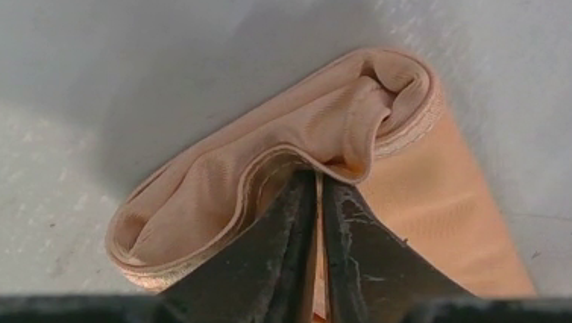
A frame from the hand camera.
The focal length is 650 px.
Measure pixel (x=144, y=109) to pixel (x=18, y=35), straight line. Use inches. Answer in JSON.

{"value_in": 1.1}

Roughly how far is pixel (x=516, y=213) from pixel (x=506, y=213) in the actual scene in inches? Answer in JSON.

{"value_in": 0.2}

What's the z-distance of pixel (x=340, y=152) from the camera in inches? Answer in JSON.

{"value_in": 5.5}

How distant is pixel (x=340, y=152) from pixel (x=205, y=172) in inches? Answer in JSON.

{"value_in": 1.1}

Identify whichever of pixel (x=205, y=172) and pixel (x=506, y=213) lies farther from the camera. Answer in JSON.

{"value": "pixel (x=506, y=213)"}

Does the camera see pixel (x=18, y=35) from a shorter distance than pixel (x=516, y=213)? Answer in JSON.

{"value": true}

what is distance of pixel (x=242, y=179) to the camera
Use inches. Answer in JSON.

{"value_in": 5.3}

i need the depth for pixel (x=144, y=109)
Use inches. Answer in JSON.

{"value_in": 5.0}

